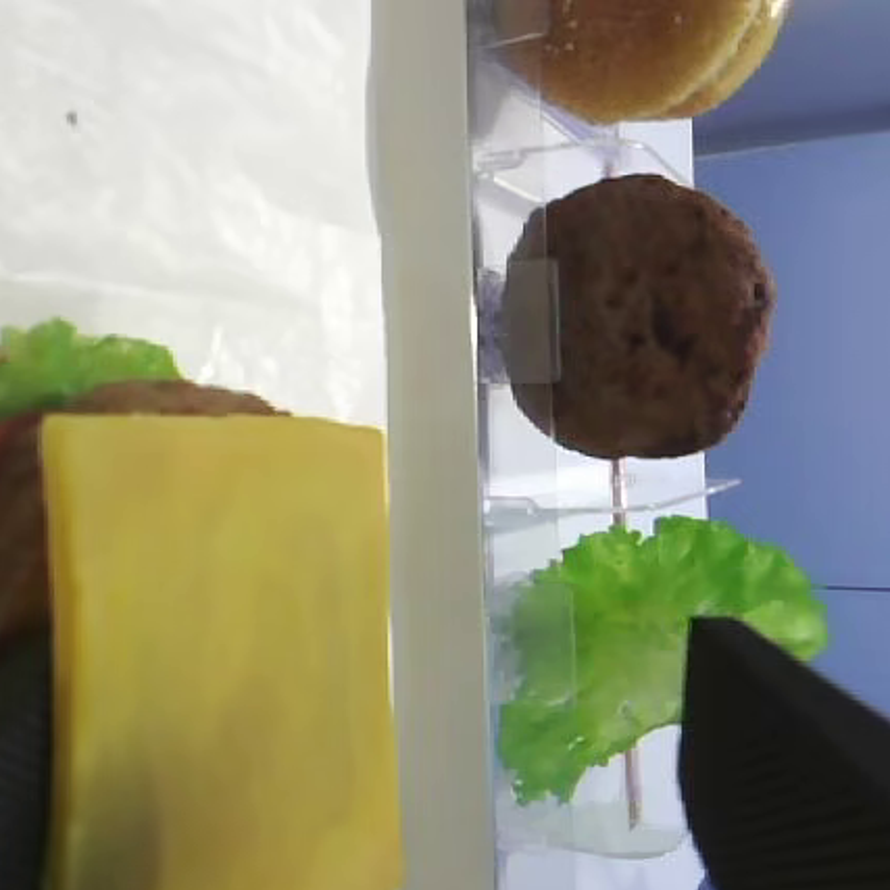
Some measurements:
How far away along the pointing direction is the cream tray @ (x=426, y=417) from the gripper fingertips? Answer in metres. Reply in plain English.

About 0.161 metres along the axis.

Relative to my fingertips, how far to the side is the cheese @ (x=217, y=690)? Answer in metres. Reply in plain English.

I'd say 0.025 metres left.

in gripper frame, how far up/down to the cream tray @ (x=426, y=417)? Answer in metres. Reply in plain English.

Go 0.023 metres down.

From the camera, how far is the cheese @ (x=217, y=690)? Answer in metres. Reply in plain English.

About 0.137 metres.

